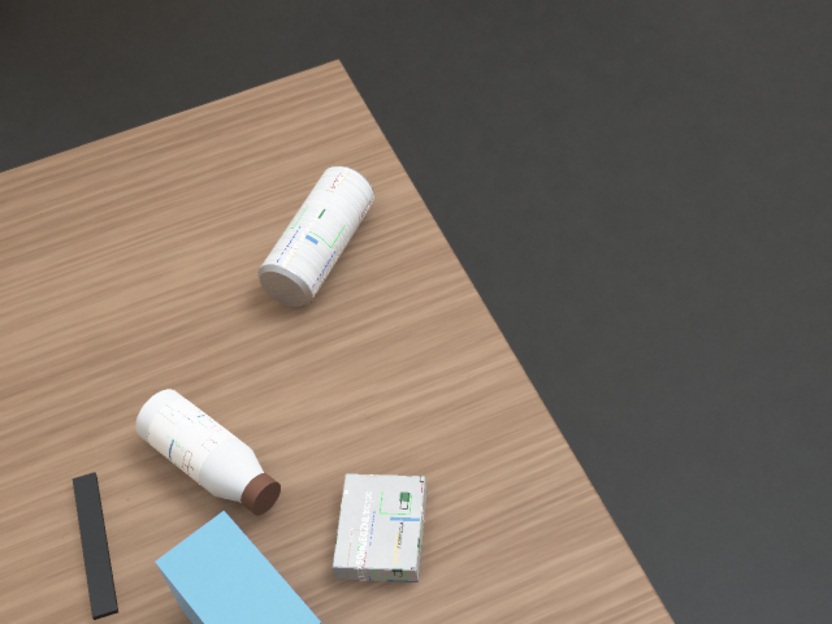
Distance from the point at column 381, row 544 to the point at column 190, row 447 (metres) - 0.168 m
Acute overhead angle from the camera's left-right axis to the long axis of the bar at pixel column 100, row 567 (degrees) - 73°
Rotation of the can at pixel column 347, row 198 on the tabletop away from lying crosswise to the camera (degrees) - 66°
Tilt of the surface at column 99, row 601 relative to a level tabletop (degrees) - 0°
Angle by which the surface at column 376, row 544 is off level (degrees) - 0°
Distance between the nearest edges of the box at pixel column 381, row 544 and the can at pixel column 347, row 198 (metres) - 0.179 m
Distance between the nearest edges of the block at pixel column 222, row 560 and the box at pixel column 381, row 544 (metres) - 0.041 m
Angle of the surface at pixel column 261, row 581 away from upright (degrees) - 90°
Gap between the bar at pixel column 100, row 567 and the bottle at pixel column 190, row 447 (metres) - 0.045 m
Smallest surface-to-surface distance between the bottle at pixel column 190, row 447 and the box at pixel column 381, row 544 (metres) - 0.049 m
